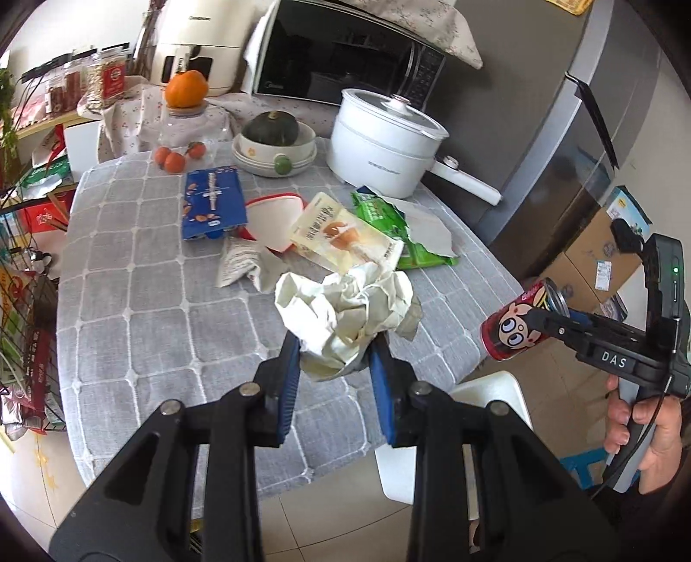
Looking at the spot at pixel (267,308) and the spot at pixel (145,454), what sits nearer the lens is the spot at pixel (145,454).
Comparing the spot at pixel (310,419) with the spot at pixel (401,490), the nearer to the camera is the spot at pixel (310,419).
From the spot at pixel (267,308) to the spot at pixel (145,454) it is 24.6 cm.
